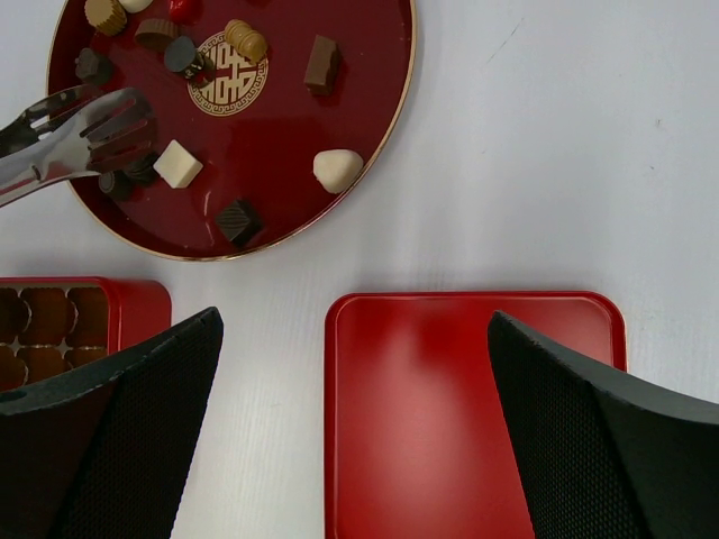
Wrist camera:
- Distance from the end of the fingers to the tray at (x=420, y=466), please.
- 180 millimetres
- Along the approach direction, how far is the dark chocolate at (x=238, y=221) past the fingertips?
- 143 millimetres
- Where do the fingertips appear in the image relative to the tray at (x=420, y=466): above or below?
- Above
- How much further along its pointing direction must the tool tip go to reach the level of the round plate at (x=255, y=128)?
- 210 millimetres
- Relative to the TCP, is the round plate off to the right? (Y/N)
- N
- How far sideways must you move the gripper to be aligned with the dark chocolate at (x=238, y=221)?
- Left by 85 millimetres
